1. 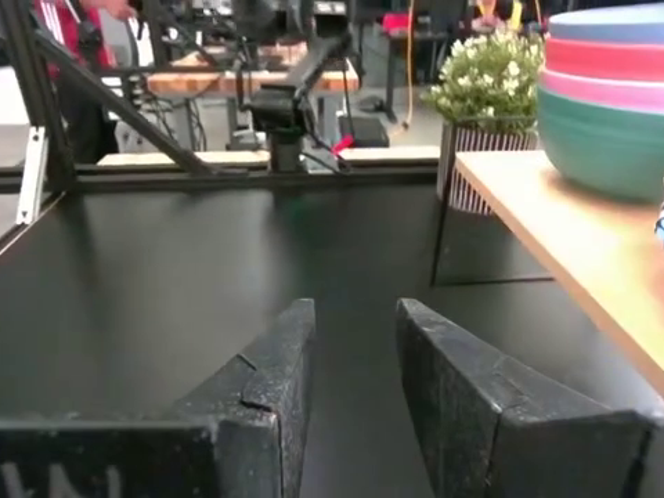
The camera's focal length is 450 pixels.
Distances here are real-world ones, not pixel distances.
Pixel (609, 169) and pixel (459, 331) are 274 mm apart.
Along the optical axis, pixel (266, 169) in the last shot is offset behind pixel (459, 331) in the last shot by 678 mm.
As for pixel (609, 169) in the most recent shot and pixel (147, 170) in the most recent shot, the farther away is pixel (147, 170) in the most recent shot.
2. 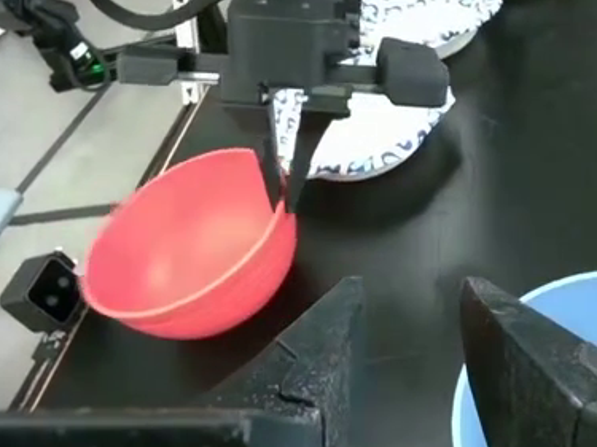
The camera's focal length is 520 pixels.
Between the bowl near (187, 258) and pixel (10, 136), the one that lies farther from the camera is pixel (10, 136).
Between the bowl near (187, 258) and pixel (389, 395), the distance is 191 mm.
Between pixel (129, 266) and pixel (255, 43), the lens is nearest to pixel (255, 43).
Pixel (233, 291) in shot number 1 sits 499 mm from the camera.
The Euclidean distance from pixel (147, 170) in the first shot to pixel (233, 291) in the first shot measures 385 mm.
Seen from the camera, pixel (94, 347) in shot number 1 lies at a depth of 419 mm.
